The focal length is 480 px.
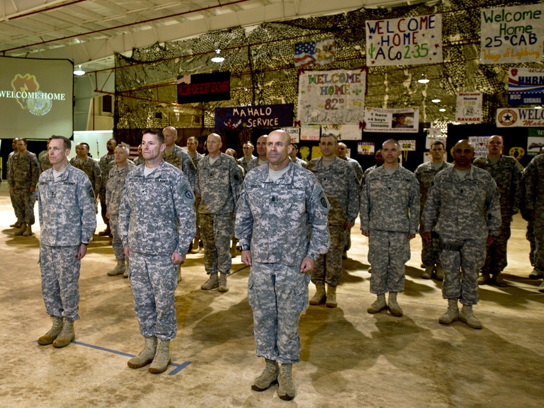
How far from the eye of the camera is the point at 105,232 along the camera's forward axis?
373 inches

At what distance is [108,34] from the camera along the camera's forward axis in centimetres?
1755

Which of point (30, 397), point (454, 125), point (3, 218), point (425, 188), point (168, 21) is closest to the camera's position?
point (30, 397)

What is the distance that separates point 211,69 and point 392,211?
6.87m

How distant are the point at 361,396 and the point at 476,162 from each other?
400 cm

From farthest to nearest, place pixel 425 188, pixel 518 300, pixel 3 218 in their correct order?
pixel 3 218
pixel 425 188
pixel 518 300

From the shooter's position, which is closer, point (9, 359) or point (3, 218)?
point (9, 359)

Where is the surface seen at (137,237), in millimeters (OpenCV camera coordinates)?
(-973, 240, 3457)

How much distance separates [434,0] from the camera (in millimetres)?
8343

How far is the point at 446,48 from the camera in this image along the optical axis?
8.04 m

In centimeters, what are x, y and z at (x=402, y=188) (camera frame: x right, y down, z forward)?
(131, -16, 484)

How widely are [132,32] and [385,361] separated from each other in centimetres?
1462

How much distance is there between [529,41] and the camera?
735 cm

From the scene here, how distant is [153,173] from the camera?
3.48 meters

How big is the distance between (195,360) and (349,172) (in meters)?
2.54

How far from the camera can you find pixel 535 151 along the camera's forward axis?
851 centimetres

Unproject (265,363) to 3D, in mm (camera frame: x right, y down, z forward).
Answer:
(-52, 1207, 3632)

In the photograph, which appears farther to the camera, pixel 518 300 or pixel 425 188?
pixel 425 188

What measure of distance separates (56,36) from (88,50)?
304cm

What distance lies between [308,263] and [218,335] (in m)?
1.53

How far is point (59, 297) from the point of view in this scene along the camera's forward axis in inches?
156

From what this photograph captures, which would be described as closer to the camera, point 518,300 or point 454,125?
point 518,300

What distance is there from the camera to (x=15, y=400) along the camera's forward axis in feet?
9.83
